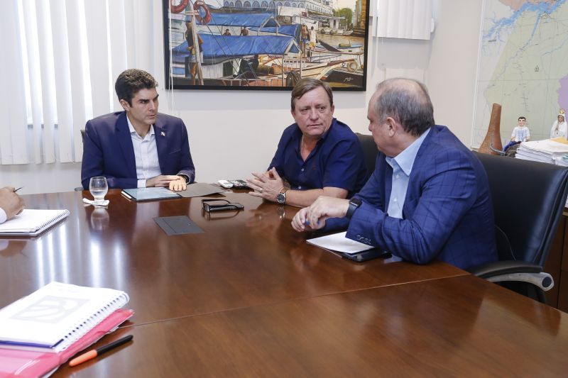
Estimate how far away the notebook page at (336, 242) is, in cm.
158.7
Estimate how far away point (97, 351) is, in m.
0.913
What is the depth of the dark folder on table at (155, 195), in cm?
235.7
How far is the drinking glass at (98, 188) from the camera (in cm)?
211.1
